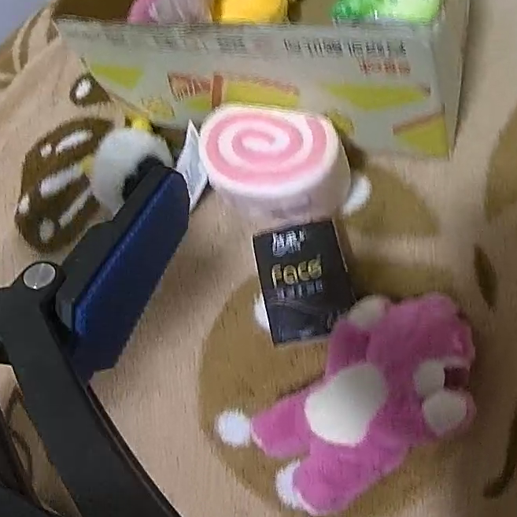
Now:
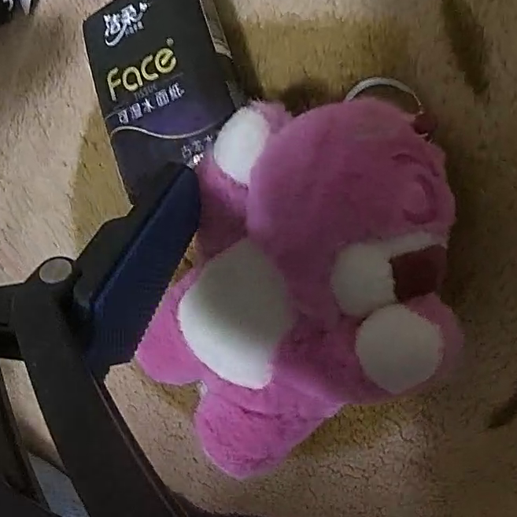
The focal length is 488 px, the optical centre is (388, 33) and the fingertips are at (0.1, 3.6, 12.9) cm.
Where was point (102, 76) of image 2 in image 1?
[267, 270]
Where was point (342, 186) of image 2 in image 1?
[424, 333]
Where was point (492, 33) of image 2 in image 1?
[501, 275]
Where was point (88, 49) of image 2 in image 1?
[256, 252]
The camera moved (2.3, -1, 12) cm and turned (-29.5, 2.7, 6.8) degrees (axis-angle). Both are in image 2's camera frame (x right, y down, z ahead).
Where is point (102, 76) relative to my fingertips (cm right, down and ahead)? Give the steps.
In image 1: (267, 270)
Lens distortion: too large to triangulate
Depth ≈ 13.5 cm
Right of the camera ≈ -9.1 cm
Down from the camera ≈ 1.4 cm
From the fingertips = (right, down, depth) - fingertips = (-9.1, 1.4, 13.5) - (0.1, 3.6, 12.9) = (-9.2, -2.2, 0.6) cm
If I closed now, would that point be between the fingertips? no
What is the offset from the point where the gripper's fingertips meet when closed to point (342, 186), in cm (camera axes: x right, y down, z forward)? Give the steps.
In image 1: (424, 333)
Lens distortion: too large to triangulate
Depth ≈ 9.2 cm
Right of the camera = (x - centre x) × depth / focal length = (342 - 388) × 9.2 / 488 = -0.9 cm
Down from the camera = (y - centre y) × depth / focal length = (186 - 33) × 9.2 / 488 = 2.9 cm
From the fingertips = (right, down, depth) - fingertips = (-0.9, 2.9, 9.2) - (0.1, 3.6, 12.9) = (-1.0, -0.7, -3.7) cm
If I closed now, would that point be between the fingertips? maybe
